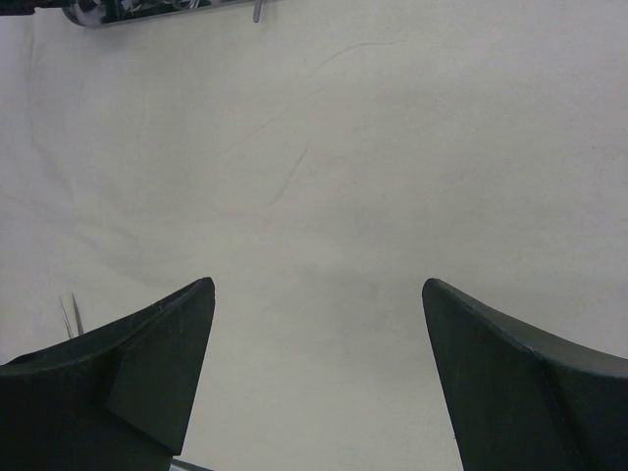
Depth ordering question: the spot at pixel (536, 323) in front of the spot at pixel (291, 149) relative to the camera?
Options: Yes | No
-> Yes
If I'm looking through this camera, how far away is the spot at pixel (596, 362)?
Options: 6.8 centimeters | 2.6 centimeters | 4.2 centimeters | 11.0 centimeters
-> 6.8 centimeters
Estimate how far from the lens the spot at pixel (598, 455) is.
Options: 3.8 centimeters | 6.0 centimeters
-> 6.0 centimeters
